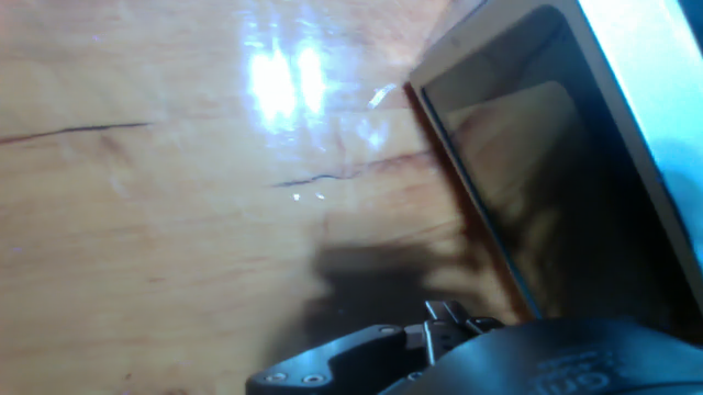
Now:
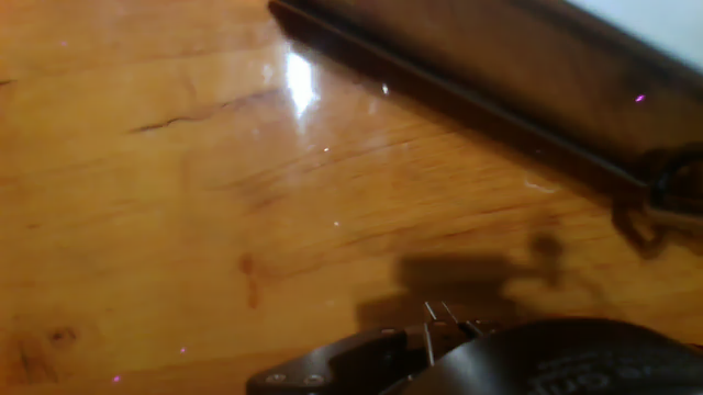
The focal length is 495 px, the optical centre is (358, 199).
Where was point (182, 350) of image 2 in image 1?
out of view
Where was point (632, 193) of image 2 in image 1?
out of view
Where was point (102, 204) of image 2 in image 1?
[234, 259]
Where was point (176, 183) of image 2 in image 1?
[313, 243]
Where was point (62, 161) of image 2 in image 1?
[195, 212]
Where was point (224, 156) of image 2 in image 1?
[366, 217]
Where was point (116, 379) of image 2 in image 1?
out of view
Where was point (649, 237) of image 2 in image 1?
out of view
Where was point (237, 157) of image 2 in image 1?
[379, 220]
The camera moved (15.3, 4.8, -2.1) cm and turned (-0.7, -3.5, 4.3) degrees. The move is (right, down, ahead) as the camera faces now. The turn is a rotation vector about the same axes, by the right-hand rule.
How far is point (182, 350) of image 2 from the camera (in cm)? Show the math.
In image 1: out of view, so can't triangulate
Depth by eye ≈ 45.7 cm
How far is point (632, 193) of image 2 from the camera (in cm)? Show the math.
In image 1: out of view, so can't triangulate
Depth by eye ≈ 46.1 cm
